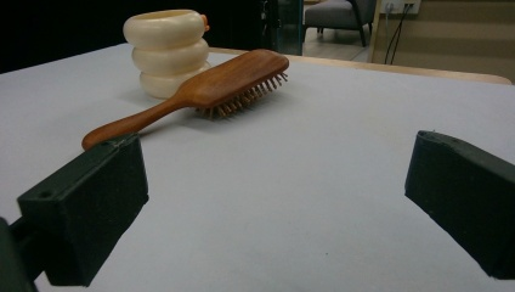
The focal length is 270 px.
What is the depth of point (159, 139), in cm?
27.5
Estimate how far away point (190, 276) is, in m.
0.147
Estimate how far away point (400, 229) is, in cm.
16.2
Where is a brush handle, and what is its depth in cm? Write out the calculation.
Position in the image: (131, 124)
Opposite edges: (81, 144), (183, 102)
Apparent span = sqrt((183 - 81)^2 + (144 - 102)^2) = 110 px
Physical span ≈ 10.5 cm
Distance = focal length * physical span / apparent span = 270 * 10.5 / 110 = 25.8 cm
